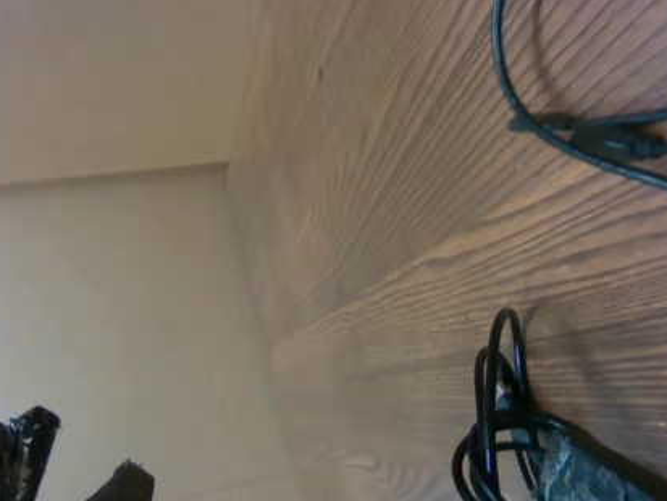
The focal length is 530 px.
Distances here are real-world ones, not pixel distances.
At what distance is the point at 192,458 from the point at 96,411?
191 millimetres

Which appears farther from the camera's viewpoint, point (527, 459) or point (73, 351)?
point (73, 351)

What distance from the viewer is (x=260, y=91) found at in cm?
71.4

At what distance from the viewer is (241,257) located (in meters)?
1.049

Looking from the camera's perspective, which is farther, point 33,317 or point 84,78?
point 33,317

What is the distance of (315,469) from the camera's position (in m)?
0.810

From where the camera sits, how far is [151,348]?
0.949 meters

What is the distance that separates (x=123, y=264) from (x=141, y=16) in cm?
52.0

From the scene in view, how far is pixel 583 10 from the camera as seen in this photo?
0.227 meters

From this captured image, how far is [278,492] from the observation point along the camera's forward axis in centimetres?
93.3

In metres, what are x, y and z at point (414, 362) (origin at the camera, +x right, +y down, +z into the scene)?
(0.064, 0.091, 0.428)

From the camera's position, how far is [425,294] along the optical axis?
39.2cm

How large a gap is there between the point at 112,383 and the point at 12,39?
0.590 m

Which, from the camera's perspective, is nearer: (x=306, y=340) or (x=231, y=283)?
(x=306, y=340)

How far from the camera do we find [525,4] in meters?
0.256

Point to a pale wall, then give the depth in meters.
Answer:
(20,214), 0.953 meters

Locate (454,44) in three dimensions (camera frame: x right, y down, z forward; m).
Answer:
(0.069, -0.118, 0.309)

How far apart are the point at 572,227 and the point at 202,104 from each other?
0.673m
